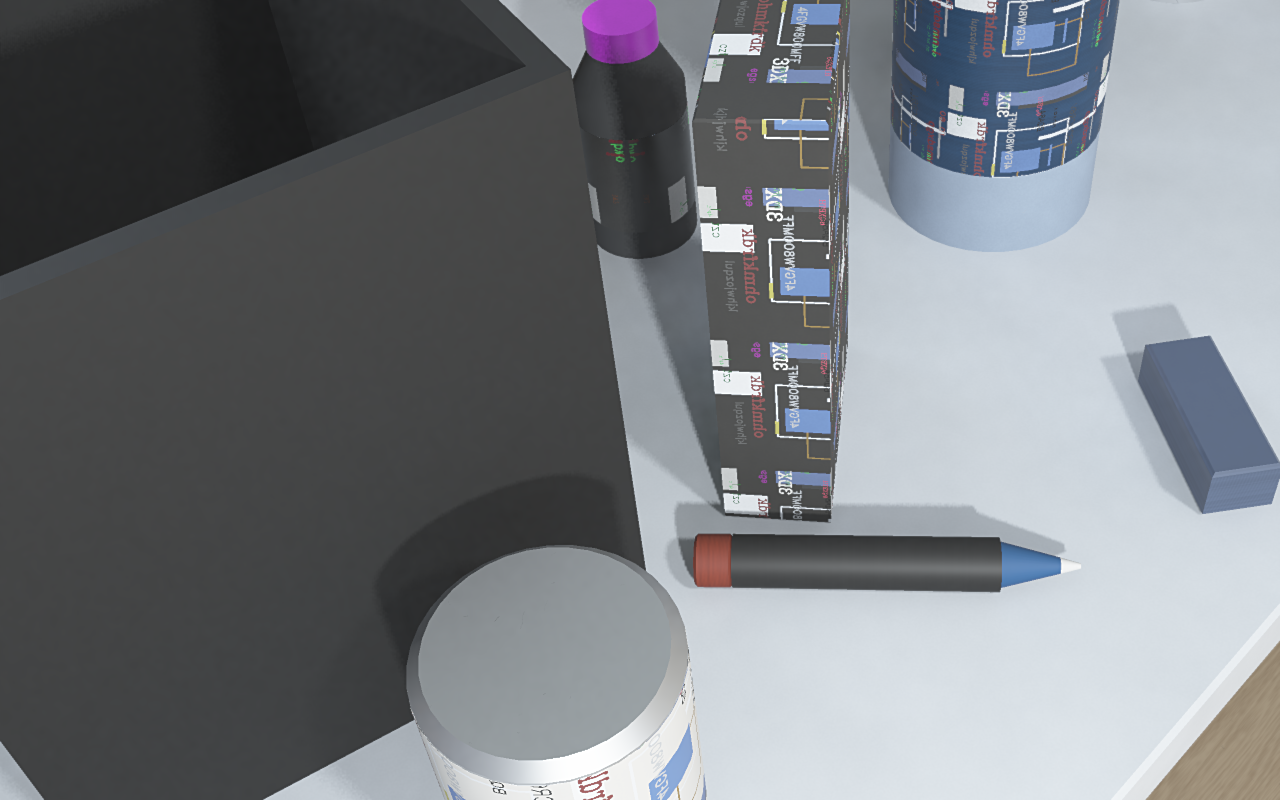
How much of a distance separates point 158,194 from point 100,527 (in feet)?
1.05

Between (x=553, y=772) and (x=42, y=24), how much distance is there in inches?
15.73

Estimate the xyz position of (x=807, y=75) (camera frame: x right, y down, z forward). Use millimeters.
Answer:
(49, -94, 440)

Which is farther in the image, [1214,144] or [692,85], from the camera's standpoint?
[692,85]

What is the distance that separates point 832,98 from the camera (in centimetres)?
43.6

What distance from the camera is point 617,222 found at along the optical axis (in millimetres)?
651

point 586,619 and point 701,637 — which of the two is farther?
point 701,637

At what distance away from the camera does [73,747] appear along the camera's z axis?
43.4cm

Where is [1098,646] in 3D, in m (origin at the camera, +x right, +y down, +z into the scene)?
(0.153, 0.082, 0.504)

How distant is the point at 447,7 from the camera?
0.42 meters

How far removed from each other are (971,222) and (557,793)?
35.3cm

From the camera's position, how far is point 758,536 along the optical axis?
52.7cm

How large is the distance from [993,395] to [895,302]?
0.07 metres

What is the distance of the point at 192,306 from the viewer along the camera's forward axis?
0.36 metres

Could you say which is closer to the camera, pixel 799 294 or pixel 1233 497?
pixel 799 294

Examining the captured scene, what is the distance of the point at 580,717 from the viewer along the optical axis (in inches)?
14.78

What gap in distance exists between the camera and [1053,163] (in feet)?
2.02

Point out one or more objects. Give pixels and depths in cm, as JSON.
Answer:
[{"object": "bottle", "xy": [634, 132], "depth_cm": 61.5}, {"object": "block", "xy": [1209, 425], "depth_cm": 53.7}]
